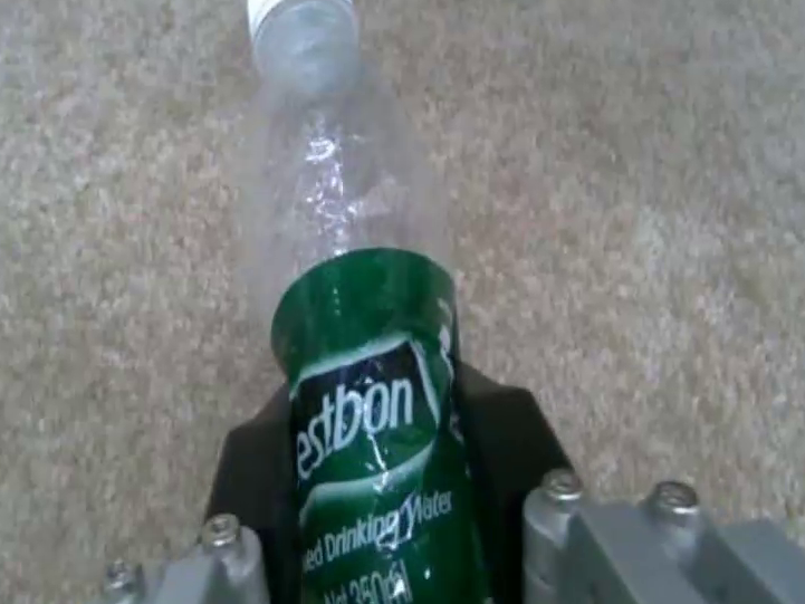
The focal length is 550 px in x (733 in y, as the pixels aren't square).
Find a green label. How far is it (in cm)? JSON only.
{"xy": [363, 327], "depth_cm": 10.3}
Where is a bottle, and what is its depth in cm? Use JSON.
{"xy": [344, 204], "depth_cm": 11.7}
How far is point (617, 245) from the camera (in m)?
0.18
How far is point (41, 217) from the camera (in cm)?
15.3
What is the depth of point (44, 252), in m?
0.15
